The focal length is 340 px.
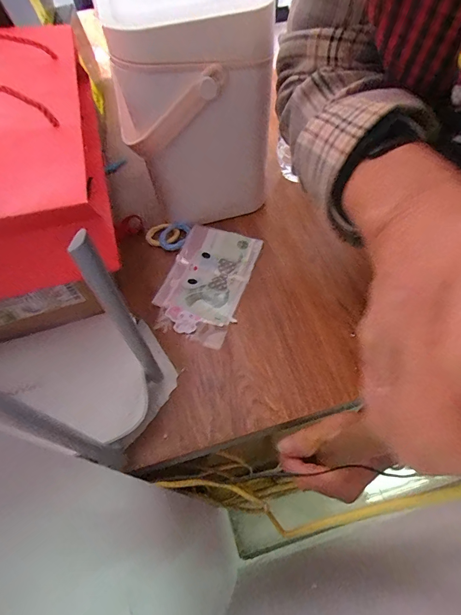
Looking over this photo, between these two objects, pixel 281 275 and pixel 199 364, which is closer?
pixel 199 364

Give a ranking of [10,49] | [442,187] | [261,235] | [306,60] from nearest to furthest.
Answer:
[442,187], [306,60], [10,49], [261,235]

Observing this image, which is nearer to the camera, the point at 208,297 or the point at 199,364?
the point at 199,364

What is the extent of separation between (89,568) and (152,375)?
16.4 centimetres

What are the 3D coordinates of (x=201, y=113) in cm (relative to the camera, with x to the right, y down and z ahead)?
(-2.8, -18.9, 33.1)

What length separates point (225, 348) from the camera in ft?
1.181

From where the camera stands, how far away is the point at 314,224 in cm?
43.4

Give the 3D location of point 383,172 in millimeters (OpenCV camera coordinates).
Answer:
(82, -72, 182)

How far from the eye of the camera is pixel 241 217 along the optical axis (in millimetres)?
458

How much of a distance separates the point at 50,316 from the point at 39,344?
30mm

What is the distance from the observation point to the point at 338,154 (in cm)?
20.2

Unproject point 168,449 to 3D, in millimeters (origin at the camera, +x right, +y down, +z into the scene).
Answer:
(-56, 130, 311)

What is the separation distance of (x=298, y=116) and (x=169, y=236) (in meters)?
0.231

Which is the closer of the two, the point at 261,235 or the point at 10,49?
the point at 10,49

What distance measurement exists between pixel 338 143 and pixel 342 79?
0.236 ft

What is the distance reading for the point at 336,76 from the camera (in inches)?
9.37

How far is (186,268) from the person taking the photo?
416mm

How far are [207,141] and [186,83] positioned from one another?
0.065 meters

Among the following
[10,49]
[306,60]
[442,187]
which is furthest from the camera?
[10,49]

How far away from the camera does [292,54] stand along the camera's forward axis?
254mm

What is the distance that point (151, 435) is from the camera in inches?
12.51

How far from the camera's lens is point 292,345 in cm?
35.8

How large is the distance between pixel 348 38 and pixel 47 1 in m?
0.590
